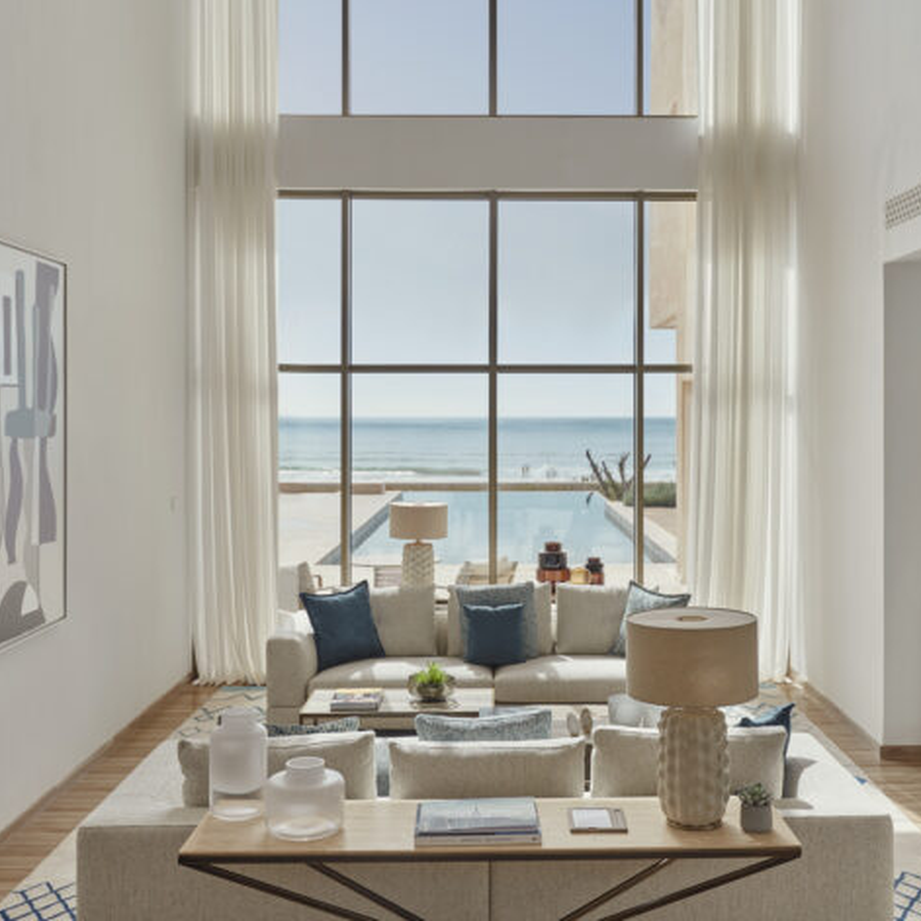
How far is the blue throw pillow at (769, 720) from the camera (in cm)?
414.8
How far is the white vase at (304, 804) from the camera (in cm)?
336.5
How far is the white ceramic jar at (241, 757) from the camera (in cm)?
351.0
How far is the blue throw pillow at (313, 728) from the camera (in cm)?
407.8
